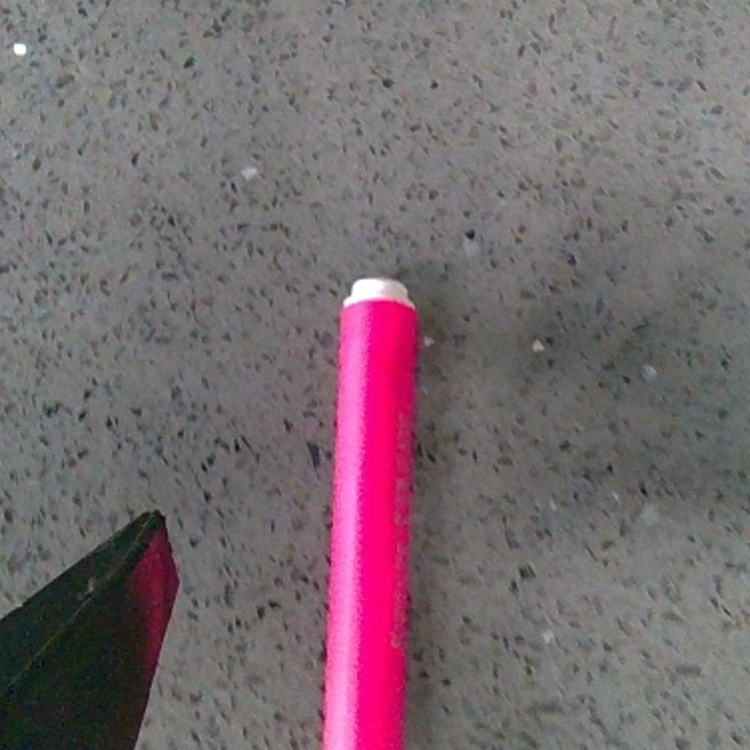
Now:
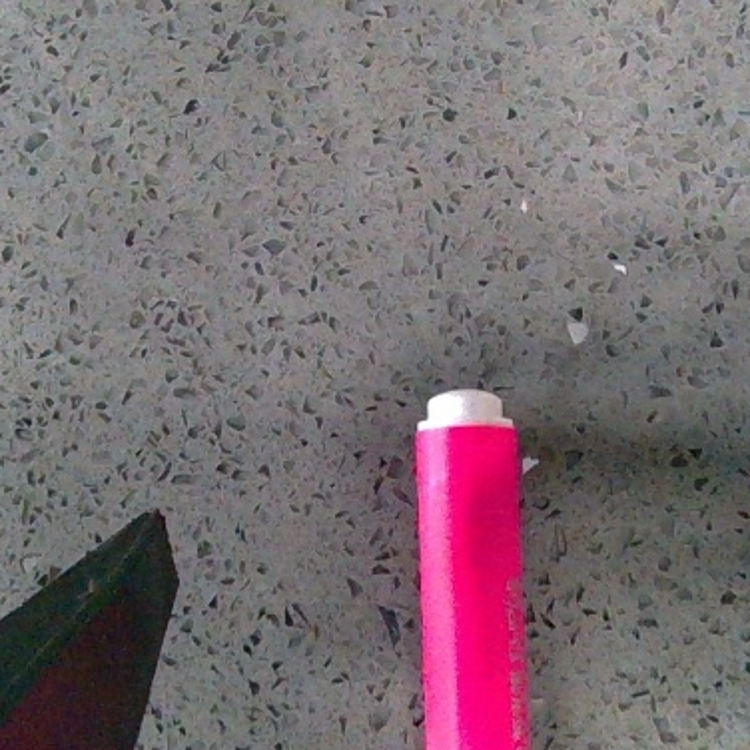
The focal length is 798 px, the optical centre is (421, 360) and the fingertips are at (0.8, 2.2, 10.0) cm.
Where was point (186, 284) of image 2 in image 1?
[176, 196]
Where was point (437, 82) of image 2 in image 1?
[380, 58]
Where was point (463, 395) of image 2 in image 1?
[379, 281]
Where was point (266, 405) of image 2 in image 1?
[231, 289]
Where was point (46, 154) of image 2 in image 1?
[73, 90]
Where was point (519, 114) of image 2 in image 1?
[440, 86]
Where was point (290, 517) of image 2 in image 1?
[243, 372]
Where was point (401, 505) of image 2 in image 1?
[328, 367]
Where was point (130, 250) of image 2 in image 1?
[134, 167]
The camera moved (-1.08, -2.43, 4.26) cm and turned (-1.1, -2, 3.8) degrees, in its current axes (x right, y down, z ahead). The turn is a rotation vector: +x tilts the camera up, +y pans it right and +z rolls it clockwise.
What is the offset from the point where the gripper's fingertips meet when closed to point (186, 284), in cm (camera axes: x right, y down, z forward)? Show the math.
Match in image 1: (176, 196)
Lens distortion: small
With the camera's turn undone = (176, 196) rotated by (1.1, 2, -3.8) degrees = (195, 197)
Shift in y = 197 − 284 = -87 px
Pixels from centre = 197 − 360 = -163 px
Depth = (focal length × move down − pixels from centre × move ahead) ÷ shift = (798 × (-2.43) − (-163) × 4.26) ÷ (-87) = (-1939.14 − (-694.38)) ÷ (-87) = -1244.76 ÷ (-87) = 14.3 cm
Right of the camera = (x − centre x) × depth ÷ focal length = (186 − 421) × 14.3 ÷ 798 = -4.2 cm
Down from the camera = (y − centre y) × depth ÷ focal length = (284 − 360) × 14.3 ÷ 798 = -1.4 cm
From the fingertips = (right, down, depth) − fingertips = (-4.2, -1.4, 14.3) − (0.8, 2.2, 10.0) = (-5.0, -3.6, 4.3) cm
Would closing now pinch that exact spot? no
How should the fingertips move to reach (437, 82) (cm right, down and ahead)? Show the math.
Match in image 1: (380, 58)
Lens distortion: small
With the camera's turn undone = (380, 58) rotated by (1.1, 2, -3.8) degrees = (387, 43)
Shift in x = 387 − 437 = -50 px
Pixels from centre = 387 − 421 = -34 px
Depth = (focal length × move right − pixels from centre × move ahead) ÷ shift = (798 × (-1.08) − (-34) × 4.26) ÷ (-50) = (-861.84 − (-144.84)) ÷ (-50) = -717 ÷ (-50) = 14.3 cm
Right of the camera = (x − centre x) × depth ÷ focal length = (437 − 421) × 14.3 ÷ 798 = 0.3 cm
Down from the camera = (y − centre y) × depth ÷ focal length = (82 − 360) × 14.3 ÷ 798 = -5.0 cm
From the fingertips = (right, down, depth) − fingertips = (0.3, -5.0, 14.3) − (0.8, 2.2, 10.0) = (-0.5, -7.2, 4.3) cm
Would closing now pinch that exact spot? no
